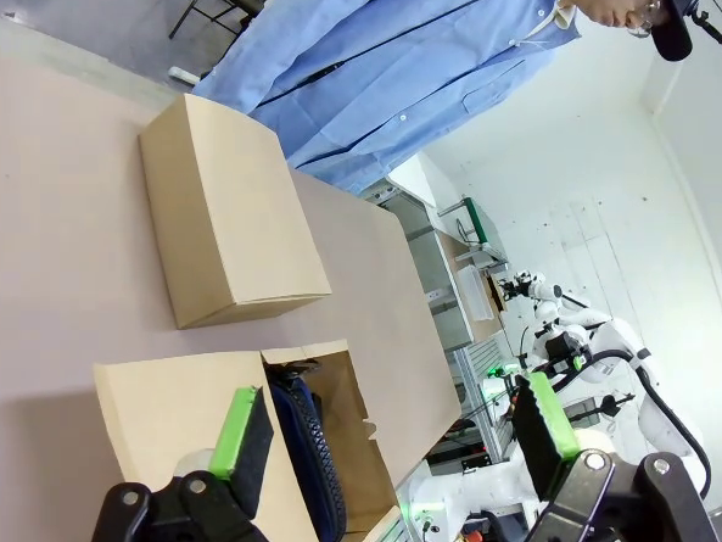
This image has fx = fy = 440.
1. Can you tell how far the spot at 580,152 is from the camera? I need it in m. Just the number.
3.234
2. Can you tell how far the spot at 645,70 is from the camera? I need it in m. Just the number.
2.691
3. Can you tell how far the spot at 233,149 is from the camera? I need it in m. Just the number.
0.478
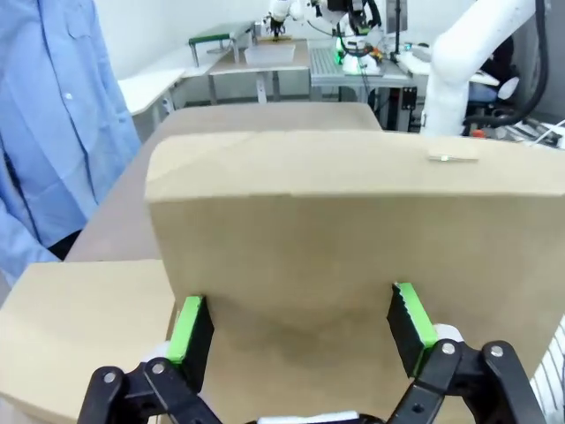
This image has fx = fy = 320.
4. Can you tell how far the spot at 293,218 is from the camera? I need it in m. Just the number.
0.103
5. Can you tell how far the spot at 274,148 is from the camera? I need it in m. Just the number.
0.115
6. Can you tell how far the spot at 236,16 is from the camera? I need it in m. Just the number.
2.672
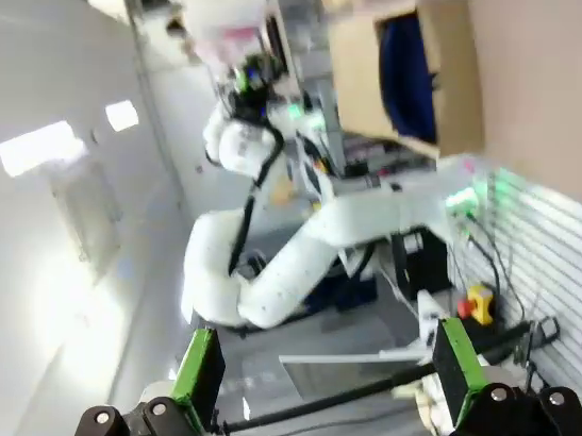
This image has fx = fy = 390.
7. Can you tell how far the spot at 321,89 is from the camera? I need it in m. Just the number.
2.225
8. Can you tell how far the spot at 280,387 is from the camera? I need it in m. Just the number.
3.382
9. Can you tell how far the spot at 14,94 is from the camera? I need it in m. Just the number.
1.968
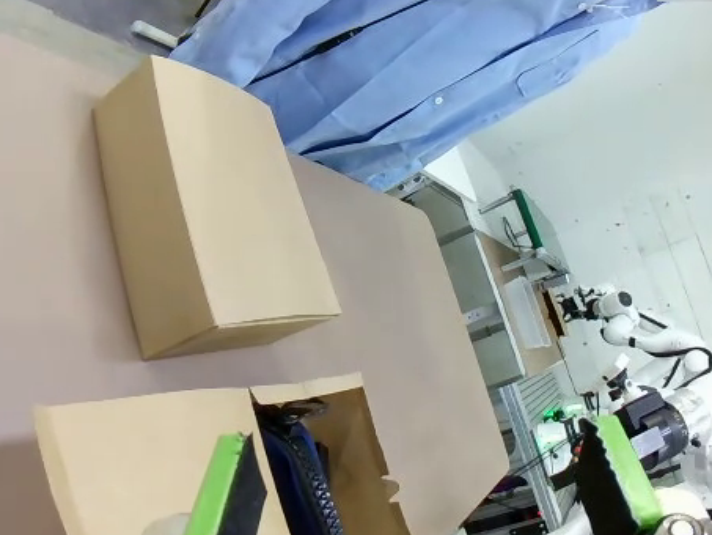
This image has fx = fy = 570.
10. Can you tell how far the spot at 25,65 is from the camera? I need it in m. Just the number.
0.424
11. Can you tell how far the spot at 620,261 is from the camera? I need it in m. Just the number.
3.202
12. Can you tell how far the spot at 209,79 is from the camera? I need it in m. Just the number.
0.508
